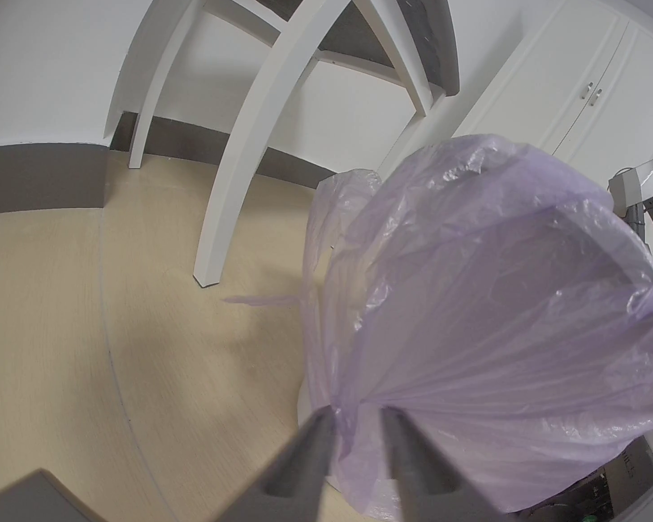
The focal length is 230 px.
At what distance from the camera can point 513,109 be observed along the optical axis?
69.6cm

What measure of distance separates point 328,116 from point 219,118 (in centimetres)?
36.9

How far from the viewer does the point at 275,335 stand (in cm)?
26.4

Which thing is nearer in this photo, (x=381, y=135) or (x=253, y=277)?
(x=253, y=277)

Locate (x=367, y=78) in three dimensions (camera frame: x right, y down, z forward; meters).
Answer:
(0.128, -0.657, 0.712)

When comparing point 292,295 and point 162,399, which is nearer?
point 162,399

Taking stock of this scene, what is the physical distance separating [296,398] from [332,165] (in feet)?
2.906

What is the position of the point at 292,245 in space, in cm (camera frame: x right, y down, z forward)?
(-6.8, -3.2, 46.7)

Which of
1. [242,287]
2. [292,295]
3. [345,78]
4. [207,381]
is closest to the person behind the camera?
[207,381]

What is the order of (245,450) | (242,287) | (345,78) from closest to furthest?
(245,450), (242,287), (345,78)

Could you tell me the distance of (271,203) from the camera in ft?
1.960

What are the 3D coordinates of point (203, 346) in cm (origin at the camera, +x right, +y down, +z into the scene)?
(-12.3, 8.1, 20.7)

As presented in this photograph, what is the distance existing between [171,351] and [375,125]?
1.022 meters

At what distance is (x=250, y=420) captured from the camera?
0.169 meters

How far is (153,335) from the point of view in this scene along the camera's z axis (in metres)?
0.187

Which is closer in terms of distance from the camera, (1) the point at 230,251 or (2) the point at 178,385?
(2) the point at 178,385

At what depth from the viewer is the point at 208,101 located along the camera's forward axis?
0.501 m

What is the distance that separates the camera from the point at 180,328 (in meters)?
0.208

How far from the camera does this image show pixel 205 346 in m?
0.208

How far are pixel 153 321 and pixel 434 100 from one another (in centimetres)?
55.9

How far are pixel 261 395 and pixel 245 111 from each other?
0.257 meters

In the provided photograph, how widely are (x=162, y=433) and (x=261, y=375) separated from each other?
107mm

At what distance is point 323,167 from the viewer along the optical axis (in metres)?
0.897
